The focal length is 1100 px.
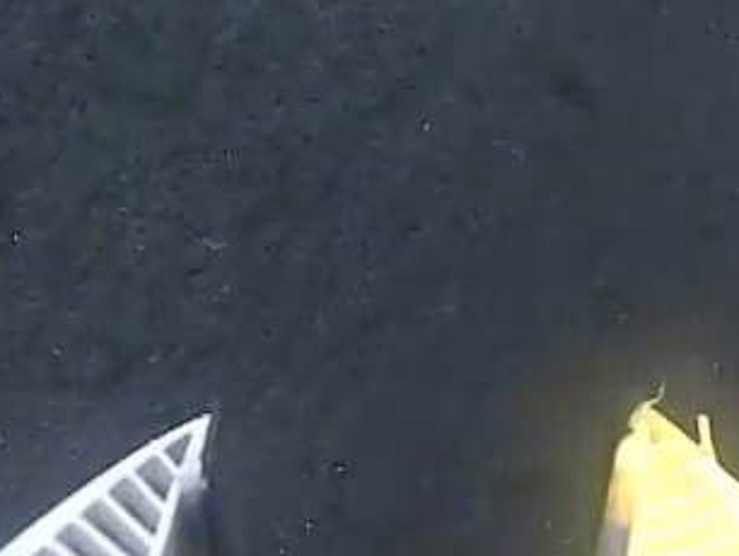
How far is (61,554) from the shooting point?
0.107 meters

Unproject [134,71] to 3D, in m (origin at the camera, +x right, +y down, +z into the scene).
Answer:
(-0.052, -0.045, 0.241)

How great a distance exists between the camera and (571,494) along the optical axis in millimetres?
232

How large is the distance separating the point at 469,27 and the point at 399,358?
95mm

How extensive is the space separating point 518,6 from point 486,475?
0.127m

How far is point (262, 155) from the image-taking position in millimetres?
243

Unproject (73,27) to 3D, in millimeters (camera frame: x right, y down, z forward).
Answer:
(-65, -55, 241)

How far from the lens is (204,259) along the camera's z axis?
22.7cm

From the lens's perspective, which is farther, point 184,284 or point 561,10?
point 561,10

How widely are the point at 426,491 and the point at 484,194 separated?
7.4cm

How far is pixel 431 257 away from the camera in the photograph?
0.246 m

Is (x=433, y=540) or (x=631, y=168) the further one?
(x=631, y=168)

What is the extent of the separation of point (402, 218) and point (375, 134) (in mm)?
22

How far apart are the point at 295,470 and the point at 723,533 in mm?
116

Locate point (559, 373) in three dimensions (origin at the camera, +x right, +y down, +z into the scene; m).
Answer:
(0.042, 0.021, 0.244)

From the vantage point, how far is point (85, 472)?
0.658 ft

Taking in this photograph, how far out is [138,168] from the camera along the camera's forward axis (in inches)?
9.12

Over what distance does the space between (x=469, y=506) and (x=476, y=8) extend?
13.0 centimetres

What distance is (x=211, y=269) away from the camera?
0.227m

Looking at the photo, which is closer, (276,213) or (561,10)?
(276,213)

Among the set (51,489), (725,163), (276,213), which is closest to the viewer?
(51,489)

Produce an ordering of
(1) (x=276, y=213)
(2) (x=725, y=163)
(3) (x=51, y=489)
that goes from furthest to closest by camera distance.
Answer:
(2) (x=725, y=163)
(1) (x=276, y=213)
(3) (x=51, y=489)

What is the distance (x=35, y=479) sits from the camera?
19.7 centimetres
